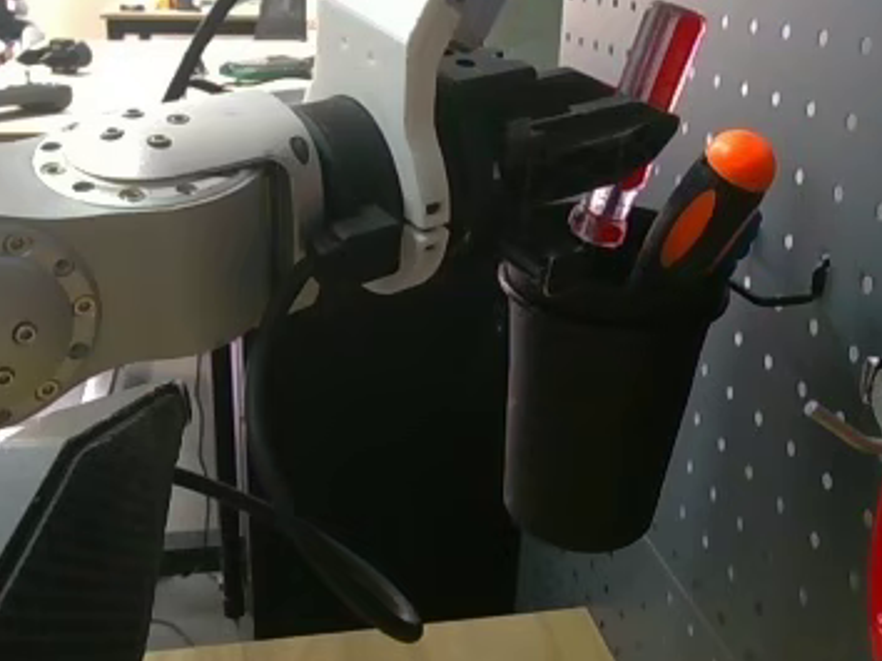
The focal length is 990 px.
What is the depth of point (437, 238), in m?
0.27
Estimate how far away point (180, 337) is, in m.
0.24
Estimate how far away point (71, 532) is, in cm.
7.6
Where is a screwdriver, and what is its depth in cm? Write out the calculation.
Position in the image: (716, 198)
Endpoints: (660, 287), (757, 135)
Size in the image = sqrt((757 - 660)^2 + (287 - 135)^2) = 180 px
Real size: about 5.7 cm
Distance from the camera = focal length * real size / size in the image = 990 * 5.7 / 180 = 31.4 cm
